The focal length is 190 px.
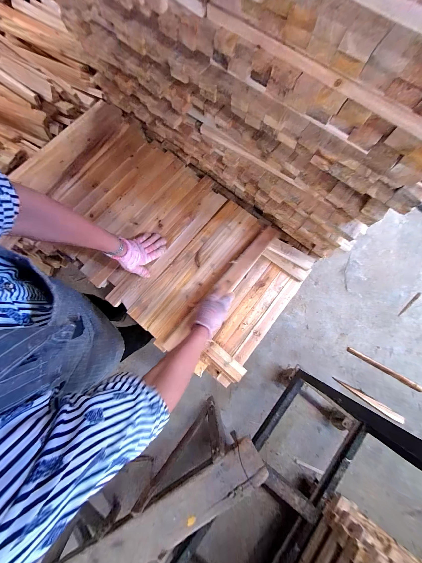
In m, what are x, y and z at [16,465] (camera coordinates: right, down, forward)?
(-0.138, 0.130, 0.134)

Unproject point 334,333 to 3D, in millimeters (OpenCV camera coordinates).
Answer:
(805, 342, 1233)

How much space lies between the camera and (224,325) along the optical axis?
2.091ft

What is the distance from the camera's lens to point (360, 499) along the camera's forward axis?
3.644 feet

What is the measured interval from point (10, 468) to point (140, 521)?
0.901 metres

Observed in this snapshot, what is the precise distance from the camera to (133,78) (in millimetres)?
581

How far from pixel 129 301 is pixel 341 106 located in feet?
2.134

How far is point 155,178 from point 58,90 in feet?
1.787

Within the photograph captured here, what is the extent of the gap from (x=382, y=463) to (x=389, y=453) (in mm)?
67

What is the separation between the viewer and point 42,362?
18.8 cm

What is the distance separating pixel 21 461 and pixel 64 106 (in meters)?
1.117

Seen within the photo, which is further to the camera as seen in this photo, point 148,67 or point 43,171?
point 43,171

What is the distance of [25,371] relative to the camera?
0.166m

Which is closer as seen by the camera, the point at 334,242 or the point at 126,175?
the point at 334,242

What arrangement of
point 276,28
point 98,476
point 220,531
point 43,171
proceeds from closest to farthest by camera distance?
point 98,476
point 276,28
point 43,171
point 220,531

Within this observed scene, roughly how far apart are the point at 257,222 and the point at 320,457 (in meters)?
1.370

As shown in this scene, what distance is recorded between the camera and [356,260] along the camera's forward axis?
1315 mm

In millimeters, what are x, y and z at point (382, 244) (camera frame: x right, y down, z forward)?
(1210, -259, 1338)

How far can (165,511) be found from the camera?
0.673 m

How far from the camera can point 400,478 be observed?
103.1 centimetres

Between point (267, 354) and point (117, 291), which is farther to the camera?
point (267, 354)

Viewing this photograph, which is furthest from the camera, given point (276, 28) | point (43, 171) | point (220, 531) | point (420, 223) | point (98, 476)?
point (420, 223)

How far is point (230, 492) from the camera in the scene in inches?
26.63
